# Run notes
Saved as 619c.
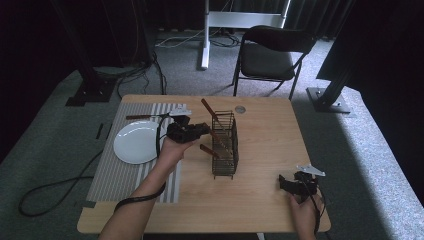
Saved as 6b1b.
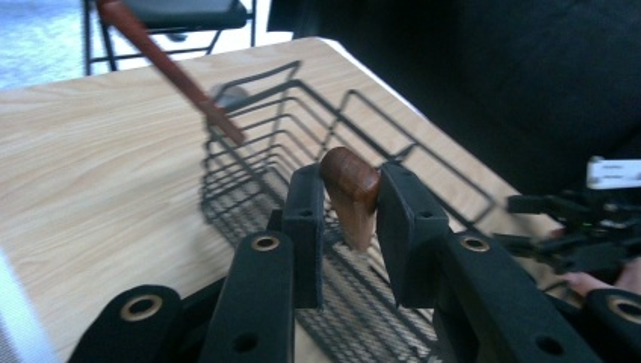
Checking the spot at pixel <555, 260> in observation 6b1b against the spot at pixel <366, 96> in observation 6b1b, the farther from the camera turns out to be the spot at pixel <366, 96> in observation 6b1b.
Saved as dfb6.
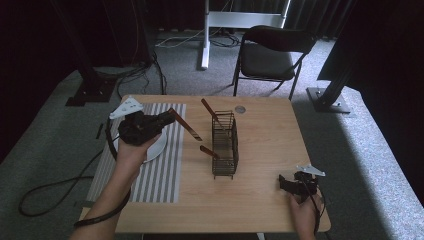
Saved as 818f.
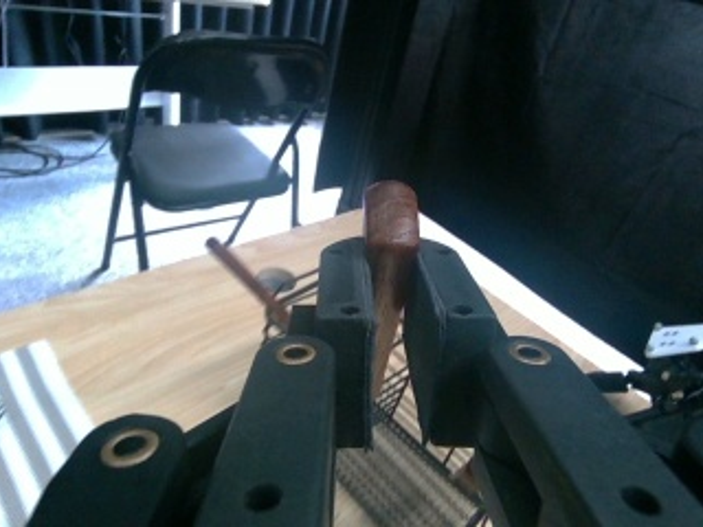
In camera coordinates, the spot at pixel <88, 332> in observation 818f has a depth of 45.5 centimeters.
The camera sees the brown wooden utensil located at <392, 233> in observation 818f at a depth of 9.9 centimeters.
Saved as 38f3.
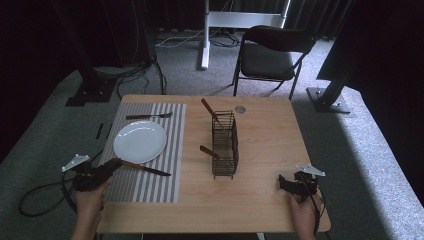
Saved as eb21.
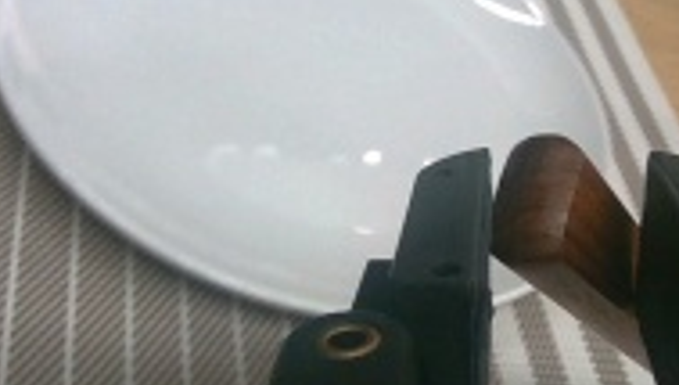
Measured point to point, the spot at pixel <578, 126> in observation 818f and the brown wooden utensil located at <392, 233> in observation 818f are 136.4 centimeters apart.
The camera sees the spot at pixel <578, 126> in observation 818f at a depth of 127.3 centimeters.
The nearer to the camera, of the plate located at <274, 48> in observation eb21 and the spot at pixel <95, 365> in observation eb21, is the spot at pixel <95, 365> in observation eb21.
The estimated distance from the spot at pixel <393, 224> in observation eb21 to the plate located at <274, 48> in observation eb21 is 7.8 centimeters.
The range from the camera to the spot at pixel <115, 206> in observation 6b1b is 27.0 centimeters.
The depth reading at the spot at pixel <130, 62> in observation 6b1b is 121.7 centimeters.
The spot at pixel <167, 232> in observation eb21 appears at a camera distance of 20.3 centimeters.
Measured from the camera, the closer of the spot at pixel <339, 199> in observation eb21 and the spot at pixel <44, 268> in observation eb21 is the spot at pixel <44, 268> in observation eb21.
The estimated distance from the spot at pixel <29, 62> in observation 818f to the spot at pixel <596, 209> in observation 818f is 196.3 centimeters.
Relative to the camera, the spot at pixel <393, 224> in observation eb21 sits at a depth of 24.1 centimeters.
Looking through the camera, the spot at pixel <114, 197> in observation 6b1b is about 27.5 centimeters away.
